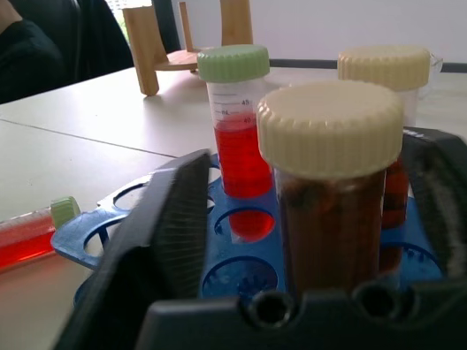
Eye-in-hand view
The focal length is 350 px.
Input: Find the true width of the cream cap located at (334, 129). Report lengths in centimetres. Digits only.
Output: 3.1
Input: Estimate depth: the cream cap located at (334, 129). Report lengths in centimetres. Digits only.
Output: 7.1
